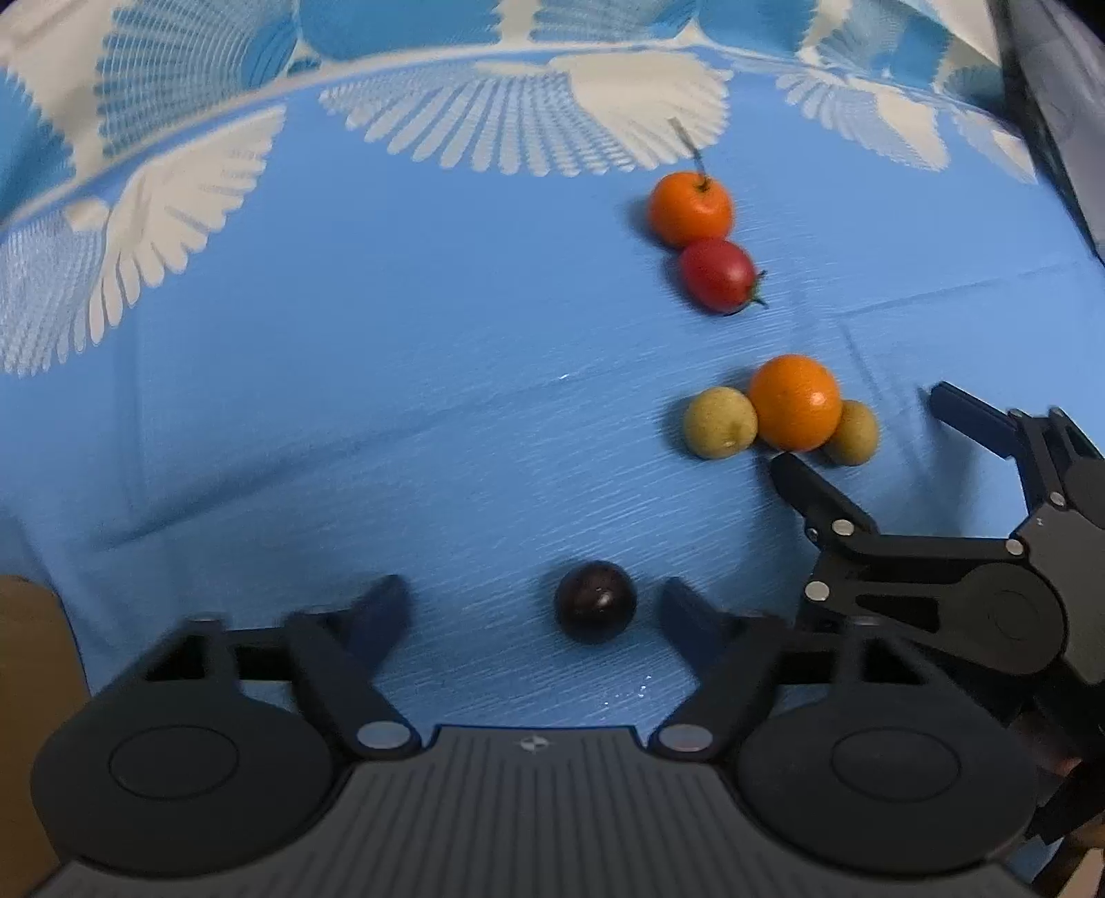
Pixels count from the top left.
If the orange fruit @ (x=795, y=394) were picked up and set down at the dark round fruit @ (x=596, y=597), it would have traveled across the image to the left.
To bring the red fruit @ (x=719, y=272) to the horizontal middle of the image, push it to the left.
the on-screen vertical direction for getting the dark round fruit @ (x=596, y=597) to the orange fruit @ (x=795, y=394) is up
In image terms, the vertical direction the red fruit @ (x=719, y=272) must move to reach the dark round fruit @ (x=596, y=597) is down.
